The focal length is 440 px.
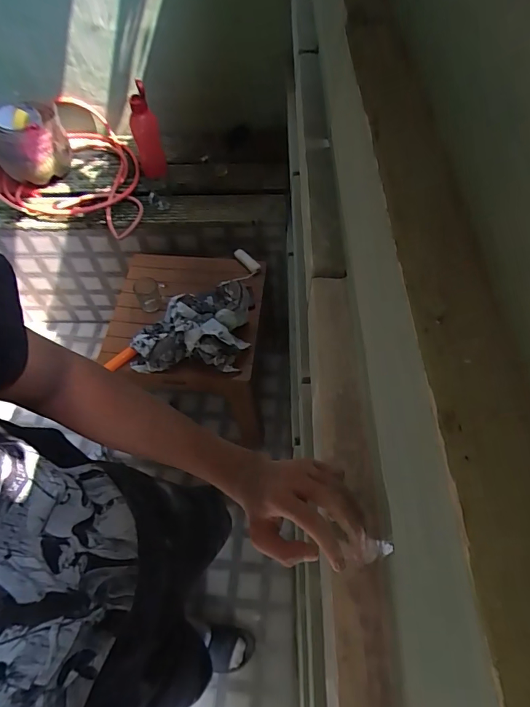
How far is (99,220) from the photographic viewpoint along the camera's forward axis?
1.402 meters

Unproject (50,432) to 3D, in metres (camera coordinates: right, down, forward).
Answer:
(-0.263, 0.097, 0.538)

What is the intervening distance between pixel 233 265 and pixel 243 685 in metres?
1.209

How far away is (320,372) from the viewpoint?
521 mm

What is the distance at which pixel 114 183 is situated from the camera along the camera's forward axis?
1.436 m

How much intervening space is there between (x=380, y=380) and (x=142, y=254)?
3.815ft

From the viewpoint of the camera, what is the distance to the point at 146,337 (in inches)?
46.36

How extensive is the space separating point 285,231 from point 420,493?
3.815ft

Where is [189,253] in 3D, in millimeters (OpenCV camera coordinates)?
(-255, -335, 1474)

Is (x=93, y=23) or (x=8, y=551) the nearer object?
(x=8, y=551)

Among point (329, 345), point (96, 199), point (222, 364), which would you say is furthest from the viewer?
point (96, 199)

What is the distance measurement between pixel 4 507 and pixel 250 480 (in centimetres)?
21.2

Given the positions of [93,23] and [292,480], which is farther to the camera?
[93,23]

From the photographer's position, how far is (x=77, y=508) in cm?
43.2

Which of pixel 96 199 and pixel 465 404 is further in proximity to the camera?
pixel 96 199

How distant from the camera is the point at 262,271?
138.5 cm

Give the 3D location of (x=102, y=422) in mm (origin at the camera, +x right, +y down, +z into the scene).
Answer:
(-168, 71, 455)

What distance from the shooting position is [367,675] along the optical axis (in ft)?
1.121

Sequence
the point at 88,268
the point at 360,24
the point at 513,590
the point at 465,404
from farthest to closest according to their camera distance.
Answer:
1. the point at 88,268
2. the point at 360,24
3. the point at 465,404
4. the point at 513,590

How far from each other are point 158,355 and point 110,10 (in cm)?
95.2

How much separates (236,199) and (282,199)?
6.04 inches

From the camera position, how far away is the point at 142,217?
4.629ft

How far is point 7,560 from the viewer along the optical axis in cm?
32.9
